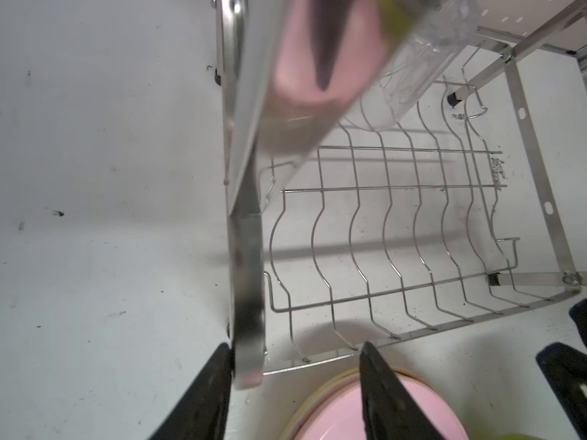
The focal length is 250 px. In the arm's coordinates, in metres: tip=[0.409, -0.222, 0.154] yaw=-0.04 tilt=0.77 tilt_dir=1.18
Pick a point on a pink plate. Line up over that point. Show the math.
Pink plate: pixel (335, 422)
Where the gripper would land: (242, 310)
Offset right in the image: about 0.071 m
Offset up in the image: about -0.077 m
Image right, in the arm's axes = (cos(yaw), sin(yaw)) = (cos(-0.04), sin(-0.04)) = (0.999, -0.040)
Image up, in the arm's axes = (-sin(yaw), cos(yaw)) = (0.040, 0.999)
Move = offset right * image right + offset up * image up = 0.071 * (0.999, -0.040) + (-0.077) * (0.040, 0.999) = (0.068, -0.080) m
Target = tip + move = (0.409, -0.222) + (0.068, -0.080) = (0.477, -0.302) m
Distance to move = sqrt(0.068^2 + (-0.080)^2) = 0.105 m
Already lined up (within 0.02 m)? 0.105 >= 0.02, so no
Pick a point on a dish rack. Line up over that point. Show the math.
Dish rack: pixel (395, 222)
Where the gripper would land: (242, 310)
Offset right in the image: about 0.160 m
Offset up in the image: about 0.078 m
Image right, in the arm's axes = (cos(yaw), sin(yaw)) = (cos(-0.04), sin(-0.04)) = (0.999, -0.040)
Image up, in the arm's axes = (-sin(yaw), cos(yaw)) = (0.040, 0.999)
Move = offset right * image right + offset up * image up = 0.160 * (0.999, -0.040) + 0.078 * (0.040, 0.999) = (0.163, 0.072) m
Target = tip + move = (0.409, -0.222) + (0.163, 0.072) = (0.572, -0.150) m
Distance to move = sqrt(0.163^2 + 0.072^2) = 0.178 m
Already lined up (within 0.02 m)? 0.178 >= 0.02, so no
